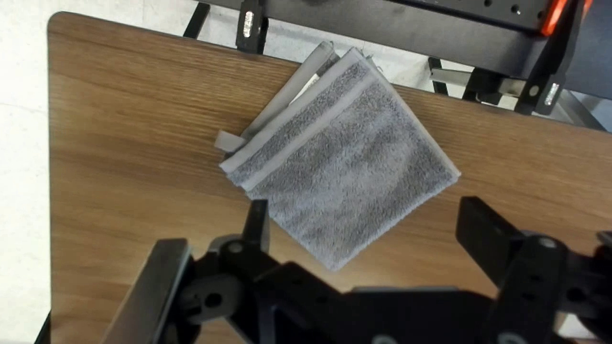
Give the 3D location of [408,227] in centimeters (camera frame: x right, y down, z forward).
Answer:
(10.7, 5.8, 37.6)

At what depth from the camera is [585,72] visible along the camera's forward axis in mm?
320

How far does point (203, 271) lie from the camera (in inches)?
4.36

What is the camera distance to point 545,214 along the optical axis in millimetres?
377

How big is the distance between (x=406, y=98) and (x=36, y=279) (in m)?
1.44

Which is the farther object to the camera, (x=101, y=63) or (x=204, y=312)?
(x=101, y=63)

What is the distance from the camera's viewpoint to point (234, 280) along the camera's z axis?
0.10 meters

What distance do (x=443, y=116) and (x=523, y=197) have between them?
0.423 feet

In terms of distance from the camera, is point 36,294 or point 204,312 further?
point 36,294

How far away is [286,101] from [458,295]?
0.834ft

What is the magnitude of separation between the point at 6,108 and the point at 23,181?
0.23 m

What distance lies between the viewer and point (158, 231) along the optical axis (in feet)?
1.21

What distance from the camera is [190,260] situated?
0.11 metres

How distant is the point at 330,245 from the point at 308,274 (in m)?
0.28

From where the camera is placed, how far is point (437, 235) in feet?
1.25

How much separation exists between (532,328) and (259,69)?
28.8 cm

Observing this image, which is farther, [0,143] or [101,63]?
[0,143]

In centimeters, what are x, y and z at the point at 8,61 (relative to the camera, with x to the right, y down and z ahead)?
(-82.7, -31.0, 97.2)

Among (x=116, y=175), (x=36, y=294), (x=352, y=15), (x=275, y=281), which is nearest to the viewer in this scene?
(x=275, y=281)

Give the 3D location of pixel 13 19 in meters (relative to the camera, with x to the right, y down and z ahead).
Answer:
(-0.782, -0.411, 0.934)

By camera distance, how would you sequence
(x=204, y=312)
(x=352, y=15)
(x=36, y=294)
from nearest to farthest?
(x=204, y=312), (x=352, y=15), (x=36, y=294)

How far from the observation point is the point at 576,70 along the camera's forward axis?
0.32 metres

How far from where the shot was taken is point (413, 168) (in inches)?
13.23
